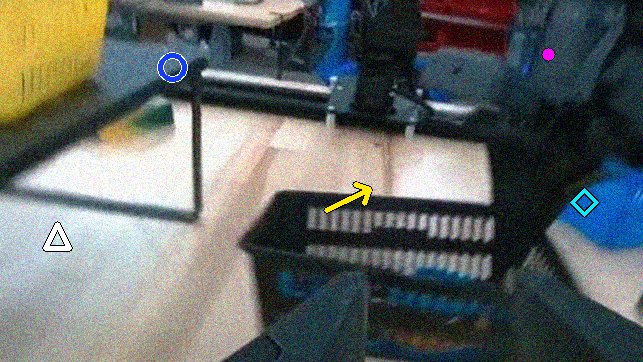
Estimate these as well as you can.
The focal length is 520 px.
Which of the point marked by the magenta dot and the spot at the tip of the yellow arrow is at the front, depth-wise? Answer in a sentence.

Of the point marked by the magenta dot and the spot at the tip of the yellow arrow, the shallower in depth is the point marked by the magenta dot.

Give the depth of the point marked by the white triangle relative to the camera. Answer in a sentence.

The distance from the camera to the point marked by the white triangle comes out to 425 mm.

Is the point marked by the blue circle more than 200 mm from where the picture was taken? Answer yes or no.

yes

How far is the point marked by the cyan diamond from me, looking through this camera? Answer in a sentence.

The picture puts the point marked by the cyan diamond at a depth of 480 mm.

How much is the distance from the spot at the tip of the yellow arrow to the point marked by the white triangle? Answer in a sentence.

As the crow flies, the spot at the tip of the yellow arrow to the point marked by the white triangle is 278 mm.

